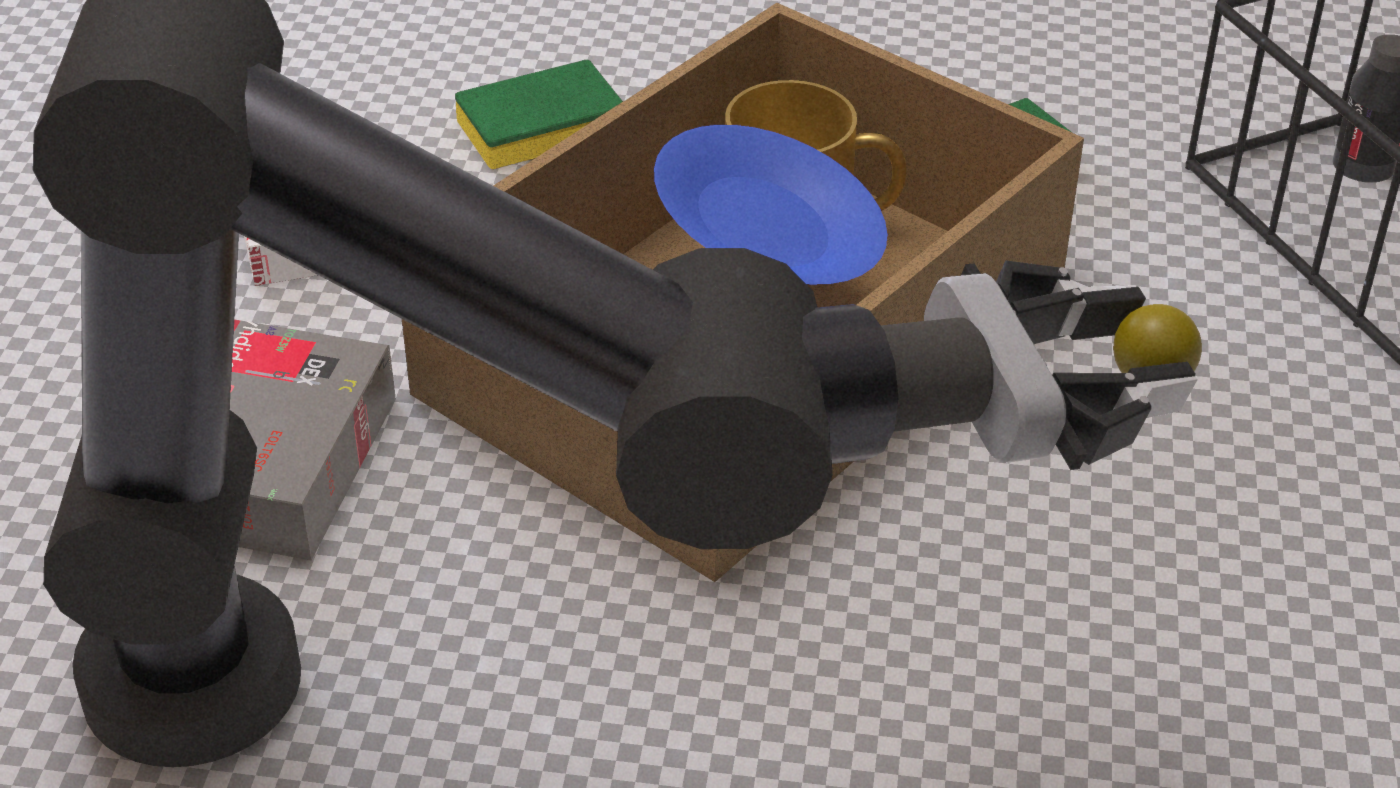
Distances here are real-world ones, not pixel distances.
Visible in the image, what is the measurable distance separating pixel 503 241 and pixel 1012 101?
32.33 inches

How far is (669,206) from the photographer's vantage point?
4.437 ft

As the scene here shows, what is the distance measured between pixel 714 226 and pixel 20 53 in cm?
66.5

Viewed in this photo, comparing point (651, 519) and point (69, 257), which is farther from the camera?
point (69, 257)

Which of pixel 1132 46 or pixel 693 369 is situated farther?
pixel 1132 46

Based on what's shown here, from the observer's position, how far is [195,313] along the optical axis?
3.315 ft

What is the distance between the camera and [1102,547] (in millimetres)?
1315

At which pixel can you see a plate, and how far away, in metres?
(771, 201), 1.418 metres

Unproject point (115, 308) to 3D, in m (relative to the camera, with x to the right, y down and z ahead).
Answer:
(-0.271, -0.040, 1.003)

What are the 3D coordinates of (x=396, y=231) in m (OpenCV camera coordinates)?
(-0.131, -0.070, 0.934)

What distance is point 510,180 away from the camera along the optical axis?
4.563 feet

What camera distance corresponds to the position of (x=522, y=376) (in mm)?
958

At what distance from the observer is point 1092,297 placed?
1058mm

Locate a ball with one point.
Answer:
(1156, 338)

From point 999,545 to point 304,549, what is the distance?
1.378 feet

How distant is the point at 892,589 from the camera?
1.288 m

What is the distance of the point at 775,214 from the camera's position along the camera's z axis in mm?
1409

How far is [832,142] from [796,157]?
9.1 centimetres

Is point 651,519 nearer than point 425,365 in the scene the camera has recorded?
Yes
